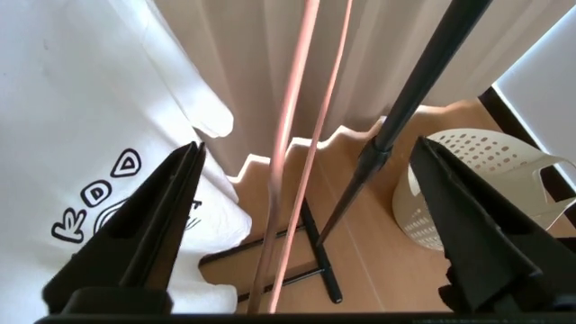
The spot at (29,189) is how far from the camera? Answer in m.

0.207

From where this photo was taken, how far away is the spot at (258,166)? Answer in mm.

1223

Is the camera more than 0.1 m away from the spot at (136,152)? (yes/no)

yes

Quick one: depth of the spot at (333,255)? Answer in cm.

106.9

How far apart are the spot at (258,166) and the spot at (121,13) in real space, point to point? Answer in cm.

99.2

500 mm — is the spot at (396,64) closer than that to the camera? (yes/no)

no

